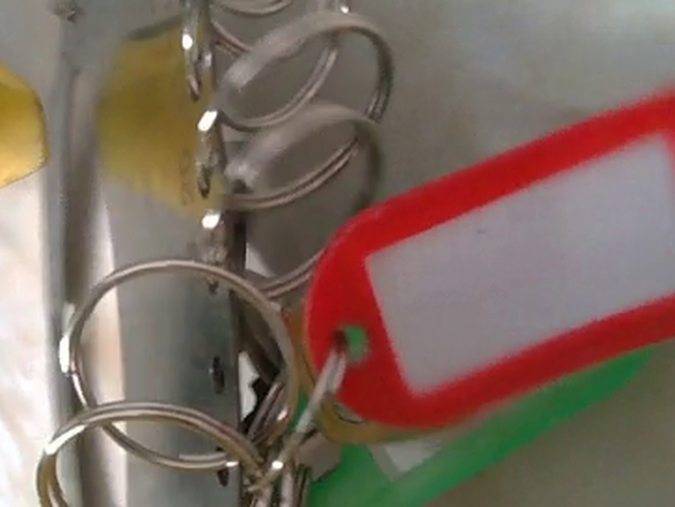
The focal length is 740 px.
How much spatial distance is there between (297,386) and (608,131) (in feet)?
0.132

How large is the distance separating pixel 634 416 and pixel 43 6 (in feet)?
0.487

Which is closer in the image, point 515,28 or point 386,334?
point 386,334

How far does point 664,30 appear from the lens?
0.085m

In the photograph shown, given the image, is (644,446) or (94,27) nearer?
(644,446)

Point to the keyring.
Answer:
(77, 349)

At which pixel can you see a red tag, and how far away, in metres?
(556, 274), 0.068 metres

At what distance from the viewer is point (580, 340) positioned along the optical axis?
0.226 feet

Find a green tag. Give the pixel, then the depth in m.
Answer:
(480, 461), 0.092 m

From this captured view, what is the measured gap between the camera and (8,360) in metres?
0.190

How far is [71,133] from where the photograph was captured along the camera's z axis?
15.8 centimetres

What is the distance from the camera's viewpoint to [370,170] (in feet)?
0.358

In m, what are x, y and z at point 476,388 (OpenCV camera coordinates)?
(0.013, 0.013, 0.070)

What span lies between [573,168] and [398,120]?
0.138 feet

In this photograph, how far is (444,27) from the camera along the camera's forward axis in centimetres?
10.1

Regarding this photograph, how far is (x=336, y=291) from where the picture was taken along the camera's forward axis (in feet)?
0.227

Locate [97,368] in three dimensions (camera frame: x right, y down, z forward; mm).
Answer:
(-53, 25, 157)

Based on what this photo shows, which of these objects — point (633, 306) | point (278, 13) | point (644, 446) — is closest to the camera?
point (633, 306)

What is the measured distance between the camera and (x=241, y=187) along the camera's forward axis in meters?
0.105
